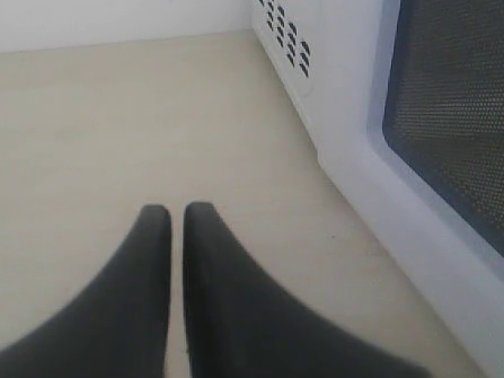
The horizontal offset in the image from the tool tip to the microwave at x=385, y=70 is 5 inches right.
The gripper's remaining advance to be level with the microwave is 8 inches.
